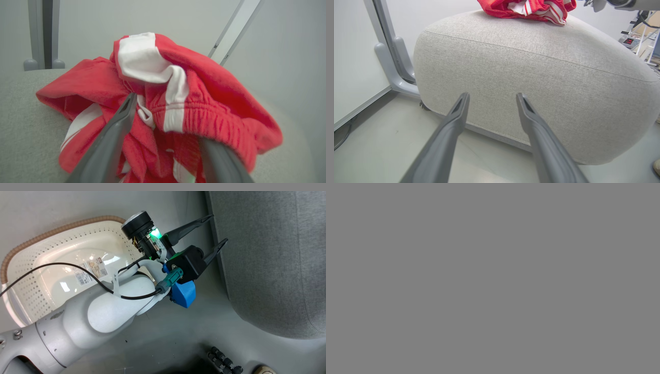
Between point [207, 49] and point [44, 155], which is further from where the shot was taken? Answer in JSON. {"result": "point [207, 49]"}
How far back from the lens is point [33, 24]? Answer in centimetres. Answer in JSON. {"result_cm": 35.3}
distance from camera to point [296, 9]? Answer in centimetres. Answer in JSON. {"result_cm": 59.6}
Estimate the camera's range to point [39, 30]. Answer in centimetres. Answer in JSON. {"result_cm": 37.3}
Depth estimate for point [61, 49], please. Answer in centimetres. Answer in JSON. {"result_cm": 44.2}
